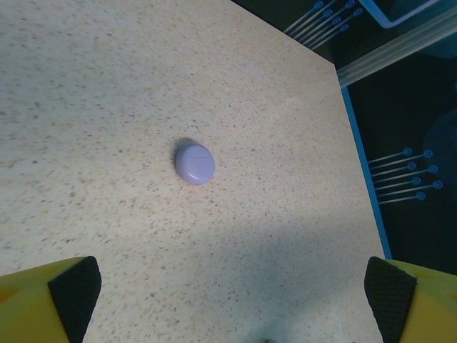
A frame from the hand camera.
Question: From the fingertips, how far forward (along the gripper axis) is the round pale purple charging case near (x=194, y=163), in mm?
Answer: Approximately 216 mm

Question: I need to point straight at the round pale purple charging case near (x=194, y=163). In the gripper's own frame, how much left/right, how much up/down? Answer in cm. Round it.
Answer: Left by 4 cm / down by 6 cm

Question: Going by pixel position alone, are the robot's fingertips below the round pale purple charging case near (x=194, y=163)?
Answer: Yes

